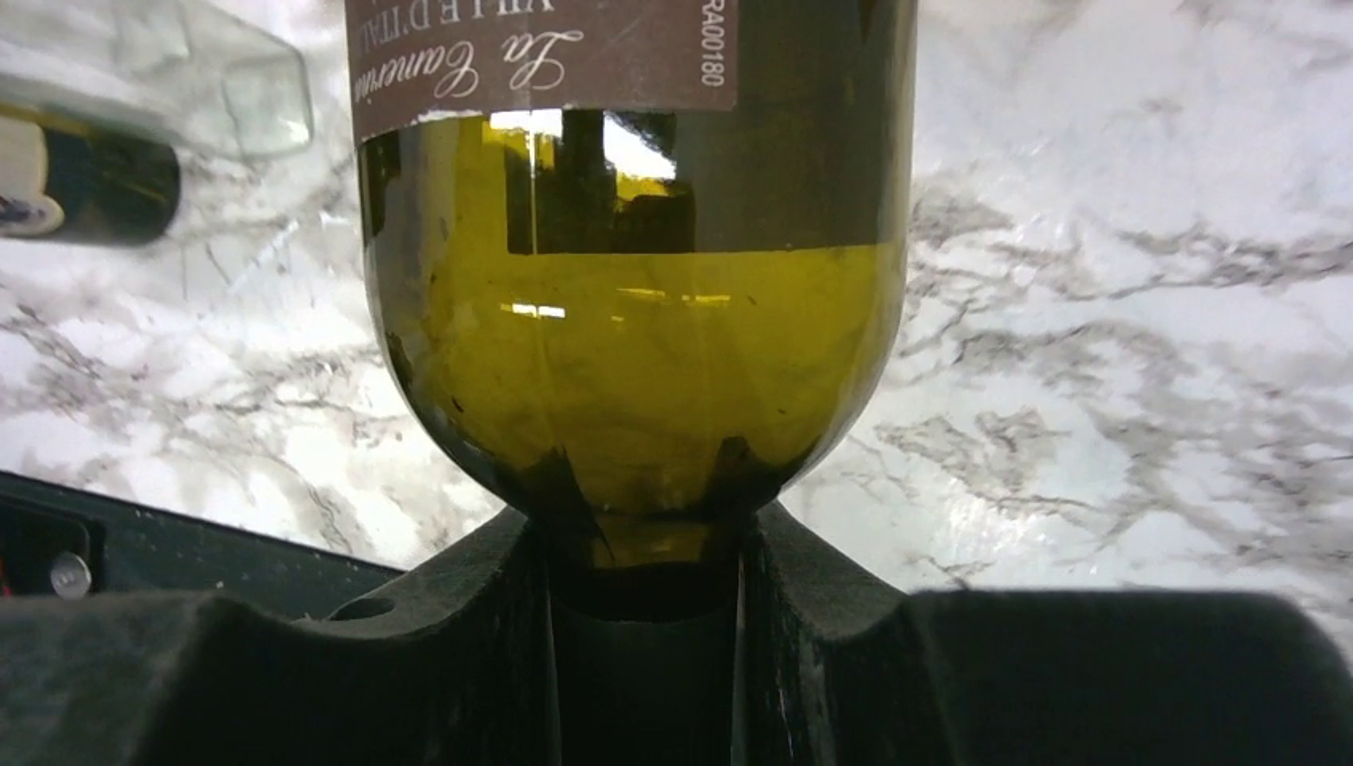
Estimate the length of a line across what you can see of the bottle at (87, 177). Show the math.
Real size: about 5.9 cm
Opposite edges: (81, 242), (93, 121)
Apparent size = sqrt((93 - 81)^2 + (242 - 121)^2) = 122 px
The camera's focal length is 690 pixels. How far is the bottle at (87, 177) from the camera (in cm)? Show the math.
Distance from the camera = focal length * real size / apparent size = 690 * 5.9 / 122 = 33.4 cm
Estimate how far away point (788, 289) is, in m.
0.08
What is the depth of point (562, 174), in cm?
7.0
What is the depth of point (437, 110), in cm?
7.1
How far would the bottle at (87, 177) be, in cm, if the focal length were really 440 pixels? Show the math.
Distance from the camera = focal length * real size / apparent size = 440 * 5.9 / 122 = 21.3 cm
